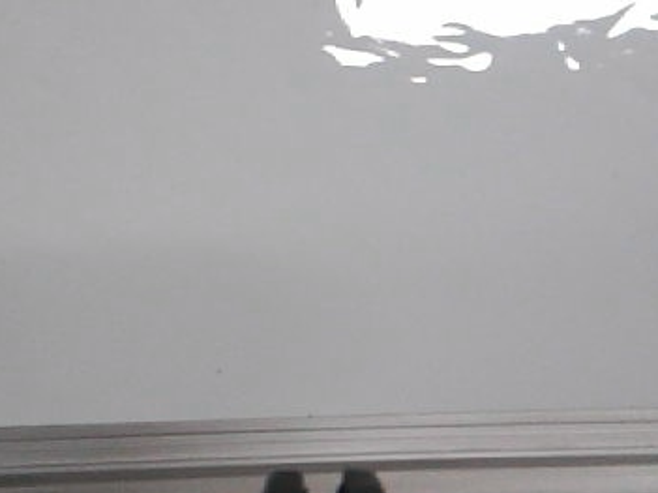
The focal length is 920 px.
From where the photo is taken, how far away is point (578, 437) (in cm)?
18.5

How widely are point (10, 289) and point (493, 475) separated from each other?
0.349ft

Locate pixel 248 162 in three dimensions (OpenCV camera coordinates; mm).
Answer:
(-17, -18, 198)

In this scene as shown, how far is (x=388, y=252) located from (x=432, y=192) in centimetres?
1.6

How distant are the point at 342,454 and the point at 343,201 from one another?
53 millimetres

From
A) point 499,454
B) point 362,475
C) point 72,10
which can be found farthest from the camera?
point 72,10

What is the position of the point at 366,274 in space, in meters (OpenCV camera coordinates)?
(0.008, 0.006, 0.193)

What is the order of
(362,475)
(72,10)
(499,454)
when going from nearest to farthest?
1. (362,475)
2. (499,454)
3. (72,10)

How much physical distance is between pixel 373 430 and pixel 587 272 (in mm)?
55

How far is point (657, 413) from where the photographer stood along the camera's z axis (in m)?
0.19

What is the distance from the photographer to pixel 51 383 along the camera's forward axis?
19.0 centimetres

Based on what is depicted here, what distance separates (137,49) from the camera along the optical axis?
8.00 inches

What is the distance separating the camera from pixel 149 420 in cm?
18.9

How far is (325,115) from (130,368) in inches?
2.66

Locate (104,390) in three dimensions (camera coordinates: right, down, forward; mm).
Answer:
(-46, 30, 190)

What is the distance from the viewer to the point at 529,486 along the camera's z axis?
0.18 m

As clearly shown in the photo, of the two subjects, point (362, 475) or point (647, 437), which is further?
point (647, 437)

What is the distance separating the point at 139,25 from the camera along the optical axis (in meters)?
0.20

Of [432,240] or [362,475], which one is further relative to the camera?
[432,240]

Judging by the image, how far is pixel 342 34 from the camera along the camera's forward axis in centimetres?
20.3

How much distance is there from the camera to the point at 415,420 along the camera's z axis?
188 millimetres

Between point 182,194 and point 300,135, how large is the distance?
2.8 cm

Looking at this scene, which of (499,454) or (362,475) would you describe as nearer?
(362,475)
